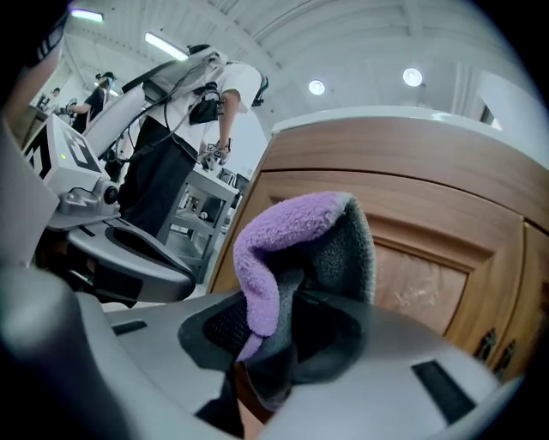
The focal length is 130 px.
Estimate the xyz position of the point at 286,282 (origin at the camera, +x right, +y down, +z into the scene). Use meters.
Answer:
(0.008, 0.044, 0.088)

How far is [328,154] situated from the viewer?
0.111 meters

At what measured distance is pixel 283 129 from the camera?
168 millimetres

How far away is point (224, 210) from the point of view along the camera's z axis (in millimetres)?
899

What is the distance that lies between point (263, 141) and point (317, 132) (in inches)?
185.58

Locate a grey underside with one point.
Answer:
(292,248)

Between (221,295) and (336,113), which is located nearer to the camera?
(221,295)

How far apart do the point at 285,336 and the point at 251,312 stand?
3.4 centimetres

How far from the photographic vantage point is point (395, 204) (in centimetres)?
6.8

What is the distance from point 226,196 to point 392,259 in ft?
3.063

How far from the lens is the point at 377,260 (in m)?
0.072

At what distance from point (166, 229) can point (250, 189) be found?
77.9 cm

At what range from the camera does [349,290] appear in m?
0.074

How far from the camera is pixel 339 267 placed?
80mm

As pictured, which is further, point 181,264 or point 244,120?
point 244,120

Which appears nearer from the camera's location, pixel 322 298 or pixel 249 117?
pixel 322 298

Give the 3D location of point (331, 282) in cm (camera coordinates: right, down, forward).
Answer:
(4.1, 4.4, 8.5)

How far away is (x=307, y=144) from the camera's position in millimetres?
131
